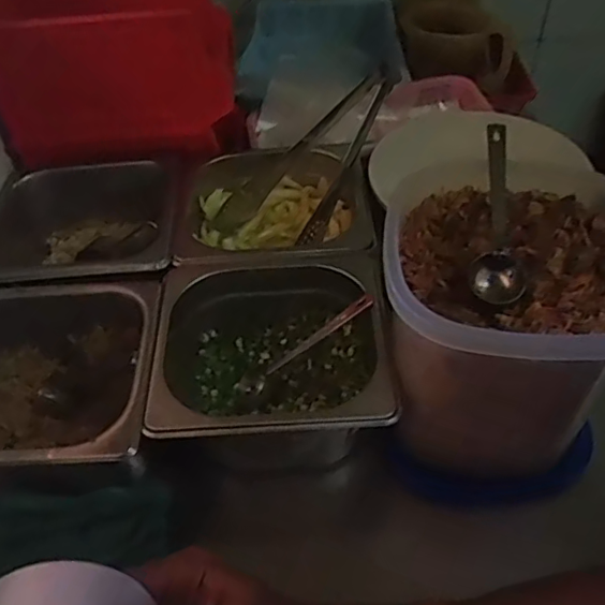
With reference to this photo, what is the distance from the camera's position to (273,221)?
0.62 meters

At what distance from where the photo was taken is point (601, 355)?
13.09 inches

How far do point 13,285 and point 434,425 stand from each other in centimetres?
35.8

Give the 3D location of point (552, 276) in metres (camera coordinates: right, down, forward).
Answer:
(0.163, -0.017, 0.401)

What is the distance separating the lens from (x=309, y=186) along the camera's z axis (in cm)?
63.1

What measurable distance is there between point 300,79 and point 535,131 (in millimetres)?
459

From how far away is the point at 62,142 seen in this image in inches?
23.59

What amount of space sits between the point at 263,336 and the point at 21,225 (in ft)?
0.91

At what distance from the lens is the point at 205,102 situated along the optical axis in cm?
58.3

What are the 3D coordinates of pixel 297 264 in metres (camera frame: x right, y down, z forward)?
(-0.004, -0.031, 0.504)

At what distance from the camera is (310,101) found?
68.2cm

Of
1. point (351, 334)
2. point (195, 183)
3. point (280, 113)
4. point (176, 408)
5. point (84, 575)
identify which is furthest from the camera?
point (280, 113)

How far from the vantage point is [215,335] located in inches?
20.98

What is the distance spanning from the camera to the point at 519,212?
1.433ft

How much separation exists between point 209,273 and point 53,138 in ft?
0.76

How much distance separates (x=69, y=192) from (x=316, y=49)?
1.505ft

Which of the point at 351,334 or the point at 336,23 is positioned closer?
the point at 351,334

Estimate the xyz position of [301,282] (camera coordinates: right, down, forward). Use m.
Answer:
(0.000, -0.016, 0.511)

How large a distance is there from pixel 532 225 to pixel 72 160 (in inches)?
17.43

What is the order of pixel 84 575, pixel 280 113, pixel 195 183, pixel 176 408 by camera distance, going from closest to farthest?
pixel 84 575
pixel 176 408
pixel 195 183
pixel 280 113

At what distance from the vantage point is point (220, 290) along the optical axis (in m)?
0.51

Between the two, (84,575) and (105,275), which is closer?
(84,575)

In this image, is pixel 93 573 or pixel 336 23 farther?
pixel 336 23
